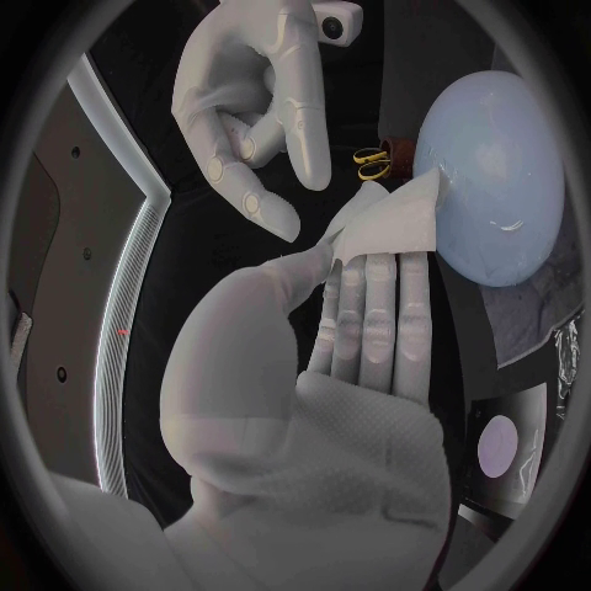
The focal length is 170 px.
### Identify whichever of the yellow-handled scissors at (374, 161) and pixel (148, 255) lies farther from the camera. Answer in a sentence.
The more distant is pixel (148, 255).

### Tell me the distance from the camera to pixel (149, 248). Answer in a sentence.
I'd say 91 cm.

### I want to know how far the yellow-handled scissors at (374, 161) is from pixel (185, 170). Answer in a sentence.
It comes to 134 cm.

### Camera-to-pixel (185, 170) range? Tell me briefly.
98 cm, roughly.

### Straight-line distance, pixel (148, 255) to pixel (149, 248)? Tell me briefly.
5 cm

